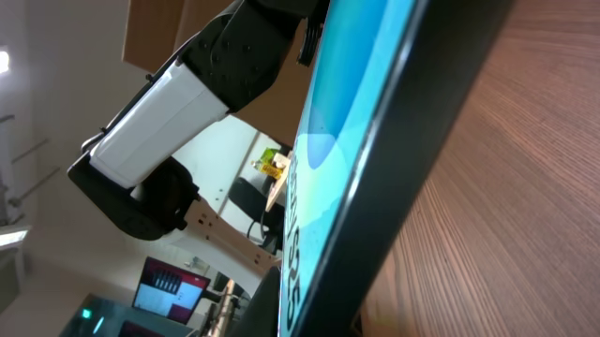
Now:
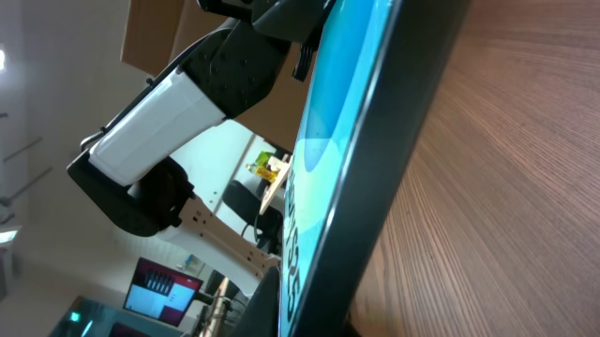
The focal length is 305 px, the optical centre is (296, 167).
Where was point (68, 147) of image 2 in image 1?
[75, 147]
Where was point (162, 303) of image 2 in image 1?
[170, 302]
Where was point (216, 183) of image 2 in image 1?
[221, 180]
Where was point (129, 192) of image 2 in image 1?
[132, 194]
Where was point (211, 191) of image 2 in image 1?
[217, 188]
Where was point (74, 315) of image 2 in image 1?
[85, 311]
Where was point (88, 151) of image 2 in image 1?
[89, 153]
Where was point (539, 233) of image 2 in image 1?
[564, 237]
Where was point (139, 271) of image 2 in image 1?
[147, 270]
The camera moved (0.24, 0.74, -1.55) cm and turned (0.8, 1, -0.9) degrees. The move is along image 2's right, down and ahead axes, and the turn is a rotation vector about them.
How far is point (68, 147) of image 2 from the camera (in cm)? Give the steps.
In image 1: (75, 147)
Lens distortion: small
Corrected for the turn = (75, 147) rotated by (-0.8, -1, 0.9) degrees = (67, 147)
Parallax in x = 67 - 68 = -1 px, too small to triangulate
Depth ≈ 291.2 cm
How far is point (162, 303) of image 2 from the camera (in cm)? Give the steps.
In image 1: (170, 302)
Lens distortion: small
Corrected for the turn = (170, 302) rotated by (-0.8, -1, 0.9) degrees = (161, 306)
Parallax in y = 306 - 303 = 3 px, too small to triangulate
Depth ≈ 172.2 cm
